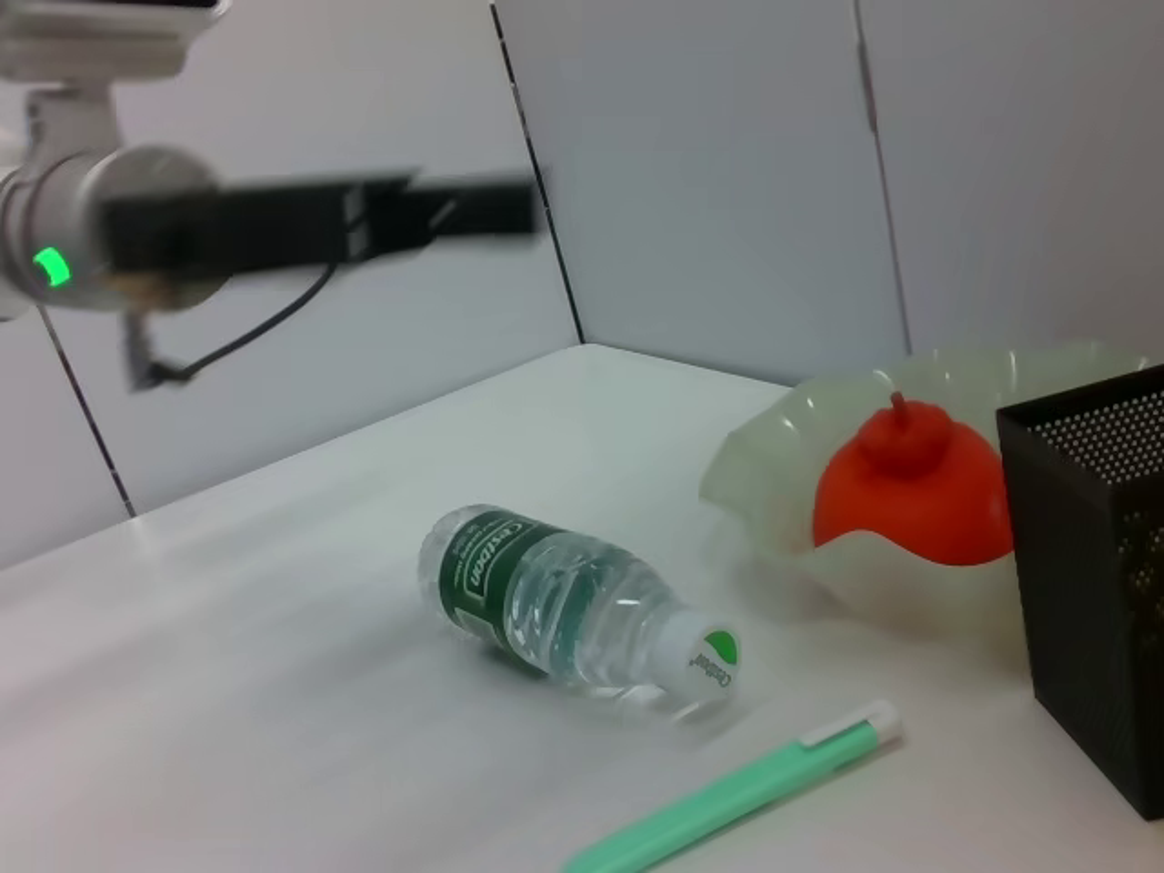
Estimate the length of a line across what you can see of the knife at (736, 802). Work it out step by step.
True size ≈ 1.5 cm
Edges: (723, 777), (744, 818)
Apparent size = √((744 − 723)² + (818 − 777)²) = 46 px
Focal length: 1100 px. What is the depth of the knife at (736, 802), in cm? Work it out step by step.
Distance from the camera = focal length × true size ÷ apparent size = 1100 × 1.5 ÷ 46 = 35.9 cm
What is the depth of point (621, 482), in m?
0.673
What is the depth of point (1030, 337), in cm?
57.3
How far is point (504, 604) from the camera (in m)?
0.466
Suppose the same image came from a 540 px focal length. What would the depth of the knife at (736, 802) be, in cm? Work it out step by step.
Distance from the camera = focal length × true size ÷ apparent size = 540 × 1.5 ÷ 46 = 17.6 cm
